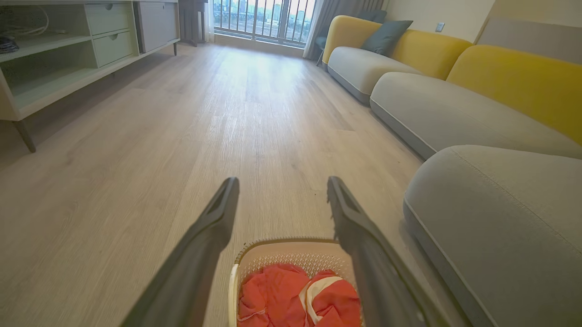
does the seat near (500, 218) exceed 0.2 metres in distance from the camera
Options: Yes | No
Answer: Yes
Compute the depth of the basket near (291, 252) in camera coordinates.
Options: 3.143 metres | 1.732 metres | 0.526 metres | 0.954 metres
Answer: 0.526 metres
In this picture, how far from the camera is the surface at (350, 158)?
Options: 0.486 metres | 1.173 metres | 0.755 metres
Answer: 1.173 metres
Would you say the clothing near (295, 297) is behind the surface at (509, 42), depth-wise, from the camera's view?
Options: Yes | No
Answer: No
How far from the camera would you say the surface at (50, 76) is?
Options: 0.969 metres | 0.572 metres | 0.337 metres | 1.644 metres
Answer: 0.969 metres
What distance separates the surface at (490, 59) from the camera?
Options: 0.728 metres | 1.462 metres
Answer: 1.462 metres
I'm trying to figure out how much farther back the surface at (359, 40) is than the surface at (440, 167). Any idea?
Options: 9.022 metres | 18.484 metres | 2.149 metres | 4.404 metres
Answer: 2.149 metres
